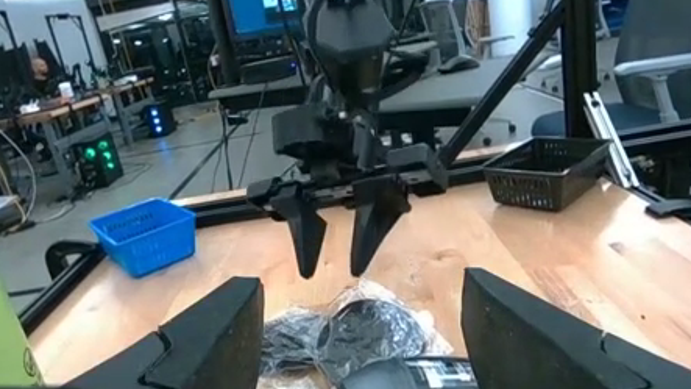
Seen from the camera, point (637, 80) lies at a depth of 194 cm.
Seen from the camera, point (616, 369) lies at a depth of 7 cm.
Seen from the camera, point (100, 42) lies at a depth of 480 cm.
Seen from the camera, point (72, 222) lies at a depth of 323 cm.
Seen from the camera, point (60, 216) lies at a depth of 340 cm.
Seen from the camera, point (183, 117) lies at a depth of 519 cm.
